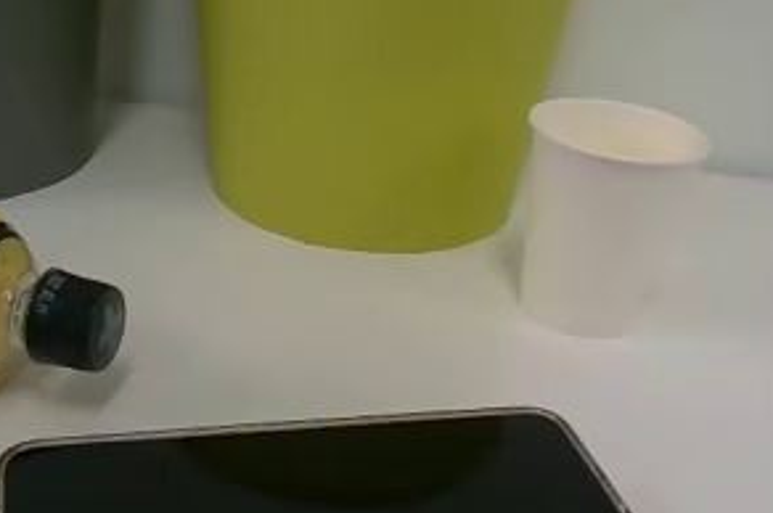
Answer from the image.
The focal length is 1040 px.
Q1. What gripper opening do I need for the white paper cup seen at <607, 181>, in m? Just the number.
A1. 0.060

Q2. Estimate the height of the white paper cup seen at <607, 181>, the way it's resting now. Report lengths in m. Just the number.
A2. 0.084

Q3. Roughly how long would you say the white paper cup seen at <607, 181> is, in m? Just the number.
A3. 0.099

